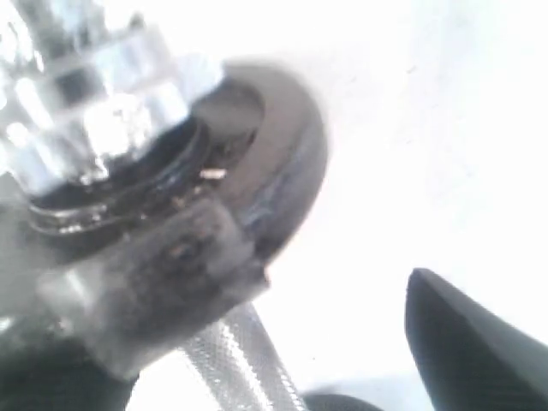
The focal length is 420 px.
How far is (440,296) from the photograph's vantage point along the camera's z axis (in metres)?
0.098

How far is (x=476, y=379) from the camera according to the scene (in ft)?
0.271

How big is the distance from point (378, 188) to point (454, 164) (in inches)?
1.08

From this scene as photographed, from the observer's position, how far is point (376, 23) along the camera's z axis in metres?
0.127

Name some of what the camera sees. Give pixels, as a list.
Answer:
- knurled bar (244, 364)
- plate (288, 172)

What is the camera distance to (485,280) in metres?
0.170

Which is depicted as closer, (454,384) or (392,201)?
(454,384)

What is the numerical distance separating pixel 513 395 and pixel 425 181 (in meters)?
0.088

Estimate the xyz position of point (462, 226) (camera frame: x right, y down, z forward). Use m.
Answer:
(0.071, 0.015, 0.158)

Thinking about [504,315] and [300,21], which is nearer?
[300,21]

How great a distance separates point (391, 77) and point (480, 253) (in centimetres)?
8.0

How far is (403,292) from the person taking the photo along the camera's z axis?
0.168 metres

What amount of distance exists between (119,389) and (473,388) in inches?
3.02

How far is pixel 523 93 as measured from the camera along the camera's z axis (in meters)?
0.141

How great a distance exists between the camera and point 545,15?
13.1 centimetres

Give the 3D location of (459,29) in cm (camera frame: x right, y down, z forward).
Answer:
(5.7, -4.8, 13.1)

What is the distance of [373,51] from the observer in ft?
0.427
